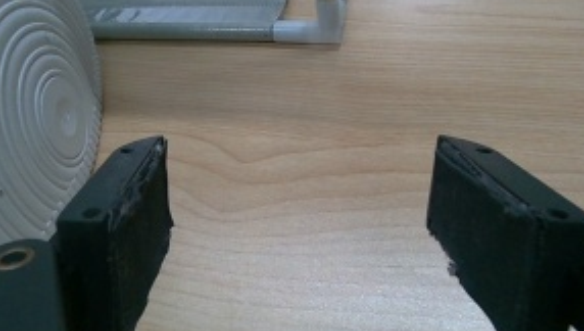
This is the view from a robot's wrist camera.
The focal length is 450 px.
> camera to the surface at (276, 35) longer than camera to the surface at (219, 229)? Answer yes or no.
yes
> camera to the surface at (272, 160) longer than camera to the surface at (90, 317)? Answer yes or no.
yes
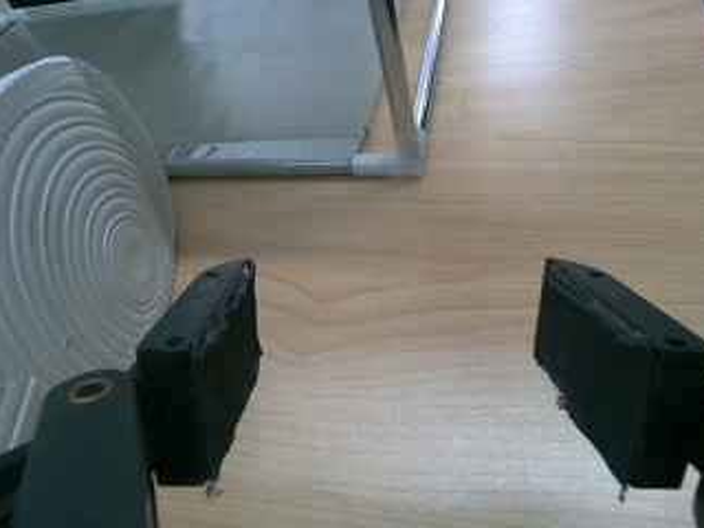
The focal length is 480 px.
> camera to the surface at (676, 502) longer than camera to the surface at (150, 64)? Answer yes or no.
no
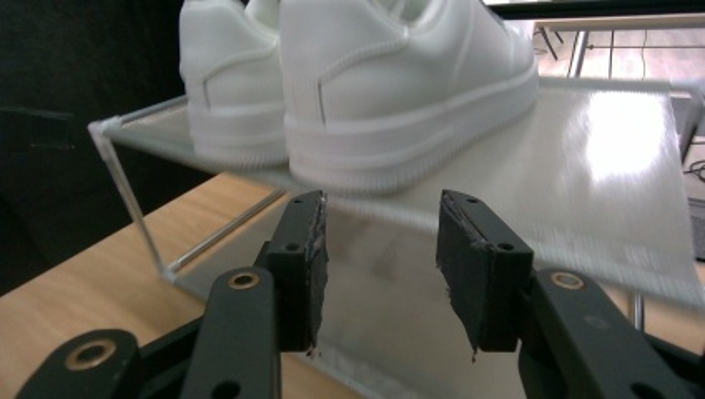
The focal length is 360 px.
> camera to the surface at (493, 265) longer than camera to the surface at (541, 95)? Answer yes or no.
no
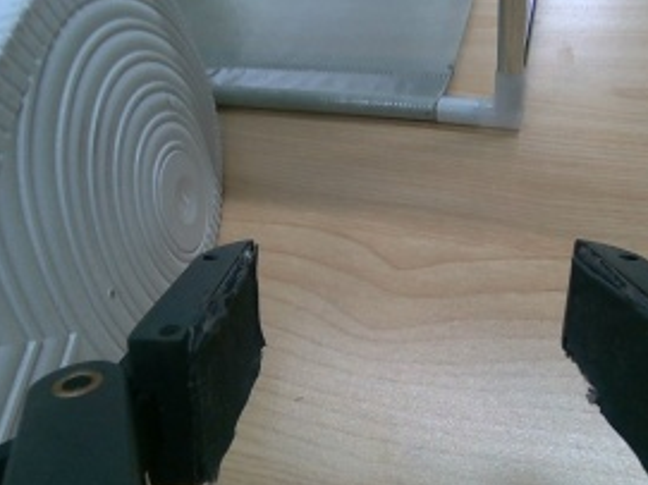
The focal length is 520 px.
> camera to the surface at (159, 323) longer than camera to the surface at (479, 459)? Answer yes or no.
no
